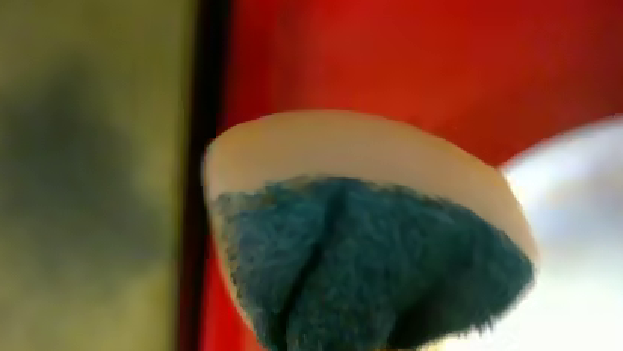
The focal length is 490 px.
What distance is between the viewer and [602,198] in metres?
0.18

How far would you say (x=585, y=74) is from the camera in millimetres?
185

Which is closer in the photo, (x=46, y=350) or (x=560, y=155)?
(x=560, y=155)

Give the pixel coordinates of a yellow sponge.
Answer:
(356,253)

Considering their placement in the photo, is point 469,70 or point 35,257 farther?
point 35,257

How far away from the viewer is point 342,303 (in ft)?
0.24

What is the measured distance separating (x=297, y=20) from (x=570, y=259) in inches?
5.81

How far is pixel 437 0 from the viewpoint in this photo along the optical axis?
201mm

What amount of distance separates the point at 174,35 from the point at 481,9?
0.444 ft

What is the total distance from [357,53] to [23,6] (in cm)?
17.5

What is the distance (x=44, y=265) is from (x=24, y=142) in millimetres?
62

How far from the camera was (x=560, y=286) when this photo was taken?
18.0 centimetres

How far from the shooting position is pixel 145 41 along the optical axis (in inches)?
9.21

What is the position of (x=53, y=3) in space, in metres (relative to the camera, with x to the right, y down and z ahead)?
(-0.128, -0.085, 0.250)

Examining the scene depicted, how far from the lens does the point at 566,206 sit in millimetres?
181

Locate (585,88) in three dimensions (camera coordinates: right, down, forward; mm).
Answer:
(105, -33, 184)

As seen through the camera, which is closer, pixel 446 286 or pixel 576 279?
pixel 446 286

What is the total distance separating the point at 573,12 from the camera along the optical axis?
18.8cm
